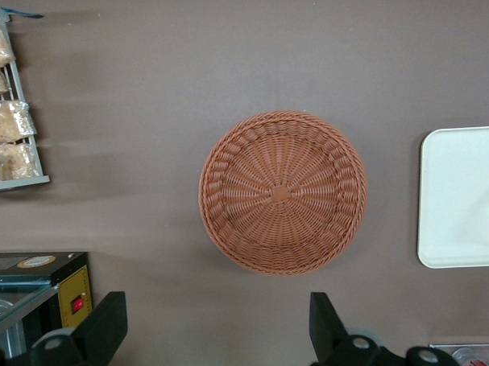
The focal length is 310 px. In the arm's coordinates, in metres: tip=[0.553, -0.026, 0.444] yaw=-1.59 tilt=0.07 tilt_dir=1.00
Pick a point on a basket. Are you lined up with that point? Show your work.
Basket: at (281, 194)
Going straight down, the gripper lands at: (248, 194)
Offset right in the image ~ 0.061 m
Offset up in the image ~ 0.000 m
Image right, in the arm's axes = (cos(yaw), sin(yaw)) = (cos(-1.59), sin(-1.59)) = (-0.019, -1.000)
Image up, in the arm's axes = (-sin(yaw), cos(yaw)) = (1.000, -0.019)
Move = offset right * image right + offset up * image up = 0.061 * (-0.019, -1.000) + 0.000 * (1.000, -0.019) = (-0.001, -0.061) m
Target = tip + move = (0.553, -0.026) + (-0.001, -0.061) = (0.552, -0.087) m
Length of the move = sqrt((-0.001)**2 + (-0.061)**2) = 0.061 m
Lined up (within 0.02 m)? 0.061 >= 0.02, so no
